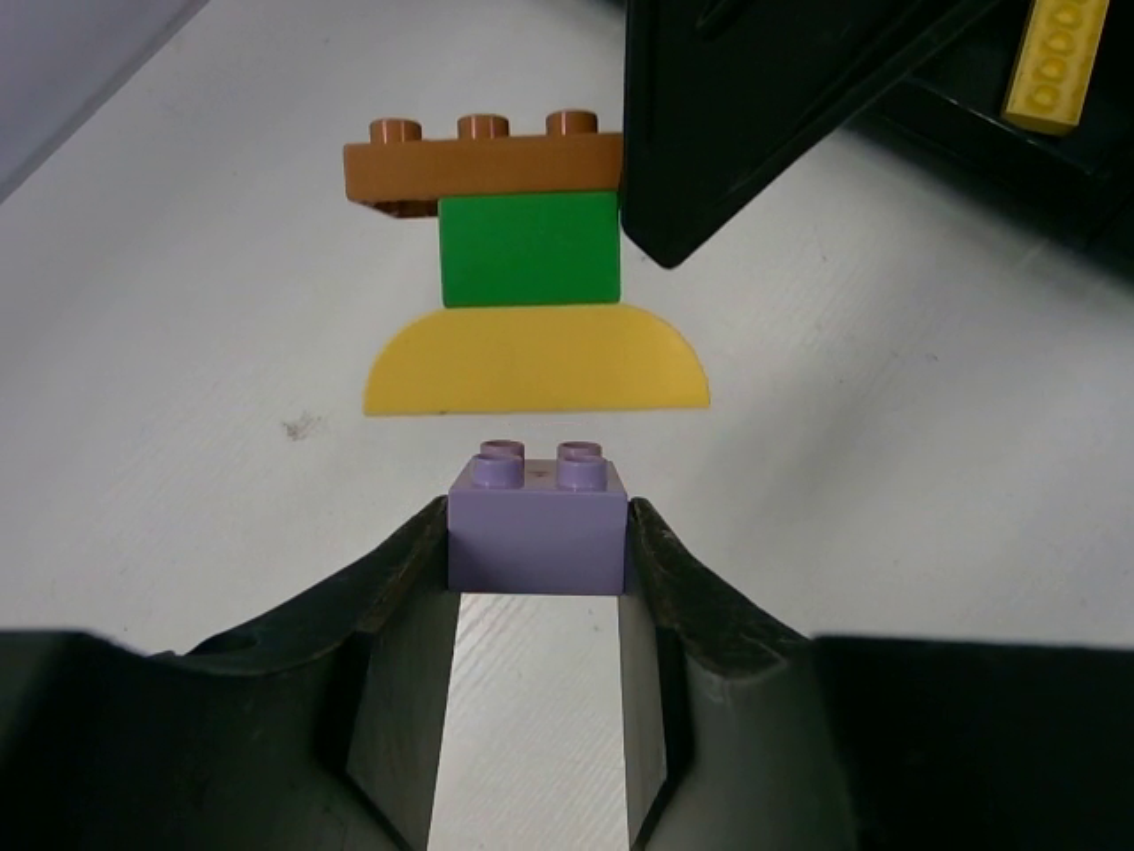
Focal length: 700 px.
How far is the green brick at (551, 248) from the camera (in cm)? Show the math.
Actual size ≈ 3.1 cm
Edges: (441, 252), (618, 246)
Size in pixels = √((618 − 441)² + (252 − 246)²) = 177 px
Depth = focal length × actual size ÷ size in pixels = 700 × 3.1 ÷ 177 = 12.3 cm
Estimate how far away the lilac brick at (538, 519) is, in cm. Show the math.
Actual size ≈ 3.1 cm
Edges: (449, 519), (626, 519)
Size in pixels = 626 − 449 = 177 px
Depth = focal length × actual size ÷ size in pixels = 700 × 3.1 ÷ 177 = 12.3 cm
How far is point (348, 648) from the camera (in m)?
0.074
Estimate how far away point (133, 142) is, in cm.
41.3
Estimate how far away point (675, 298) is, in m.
0.337
